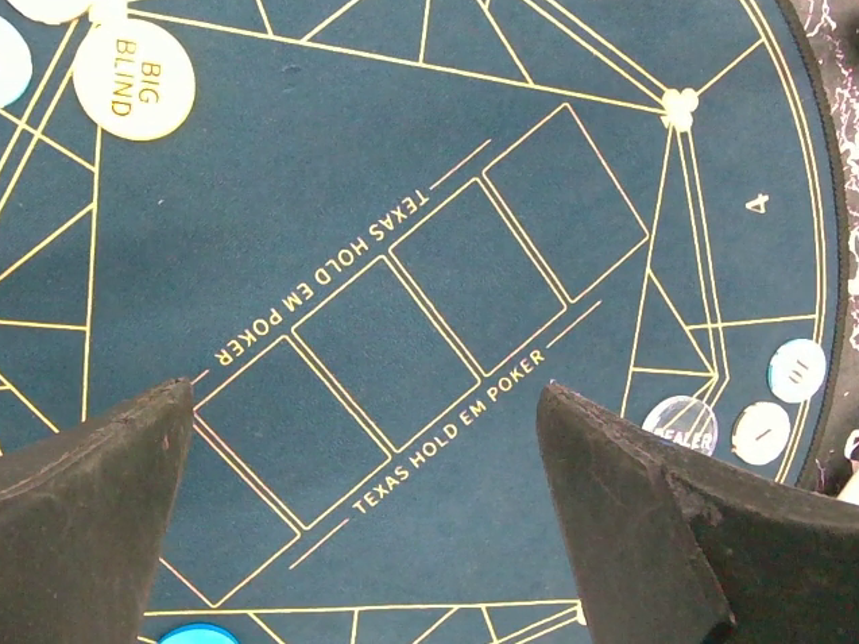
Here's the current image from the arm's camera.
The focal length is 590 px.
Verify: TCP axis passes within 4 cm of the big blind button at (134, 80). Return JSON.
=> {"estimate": false}
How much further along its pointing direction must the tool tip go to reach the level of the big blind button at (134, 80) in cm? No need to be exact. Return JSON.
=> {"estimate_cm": 16}
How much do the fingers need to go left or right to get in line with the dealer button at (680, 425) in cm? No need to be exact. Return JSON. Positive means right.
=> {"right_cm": 19}
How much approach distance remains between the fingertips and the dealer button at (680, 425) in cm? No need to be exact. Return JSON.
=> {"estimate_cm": 9}
